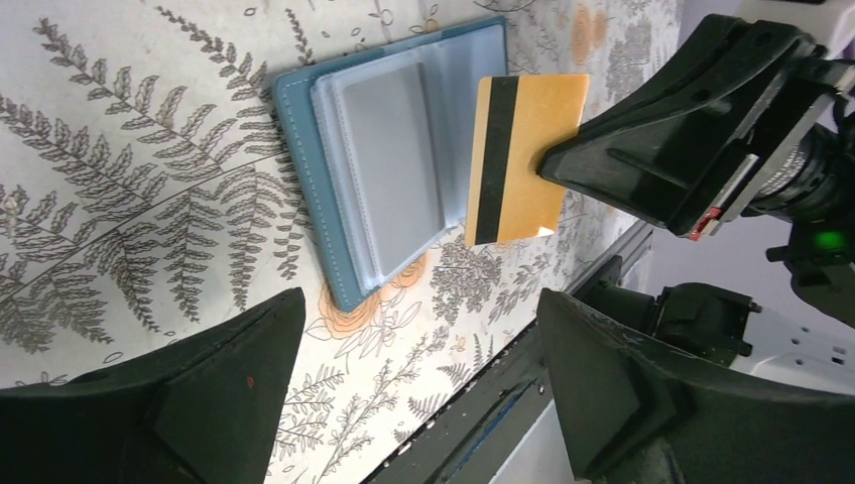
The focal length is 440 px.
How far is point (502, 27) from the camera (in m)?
0.24
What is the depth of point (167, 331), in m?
0.14
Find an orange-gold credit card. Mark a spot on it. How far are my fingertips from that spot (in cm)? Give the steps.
Where the fingertips would meet: pixel (423, 301), depth ≈ 14.9 cm
Orange-gold credit card: pixel (529, 108), depth ≈ 19.3 cm
Forward = object depth − fingertip depth = 19.3 − 14.9 = 4.4 cm
Right of the fingertips ≈ 4.7 cm
Down from the fingertips ≈ -8.0 cm
Distance = √(forward² + right² + down²) = √(4.4² + 4.7² + (-8.0)²) = 10.3 cm
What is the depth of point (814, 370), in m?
0.36
